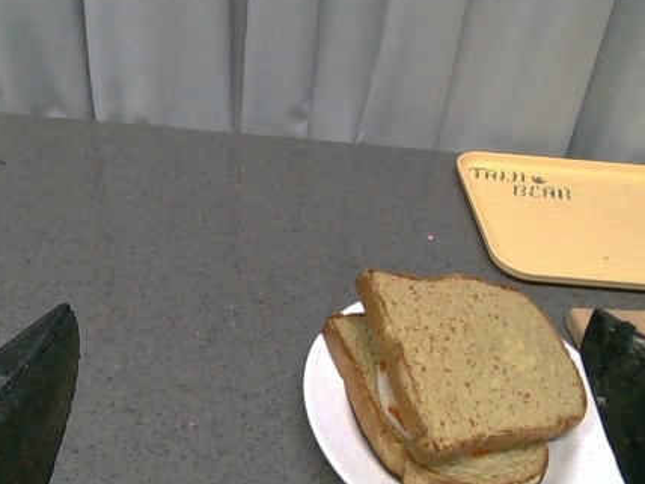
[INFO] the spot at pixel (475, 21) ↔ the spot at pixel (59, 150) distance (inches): 19
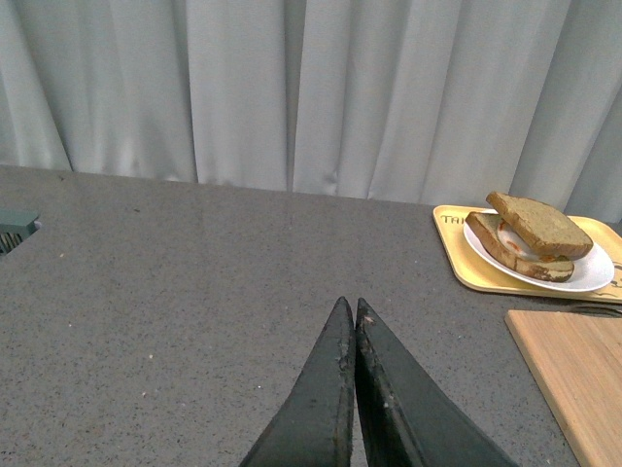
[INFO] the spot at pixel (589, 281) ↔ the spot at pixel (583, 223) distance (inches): 9
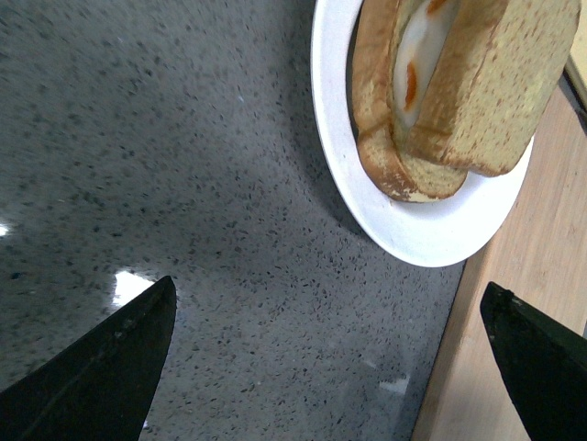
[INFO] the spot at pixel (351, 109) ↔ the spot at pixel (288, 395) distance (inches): 6
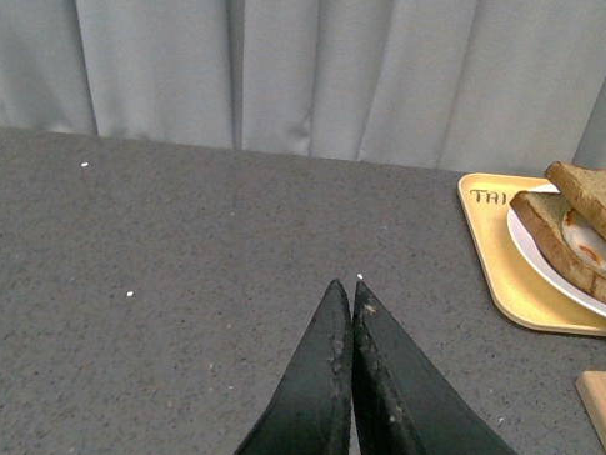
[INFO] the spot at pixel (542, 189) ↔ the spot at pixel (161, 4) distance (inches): 18
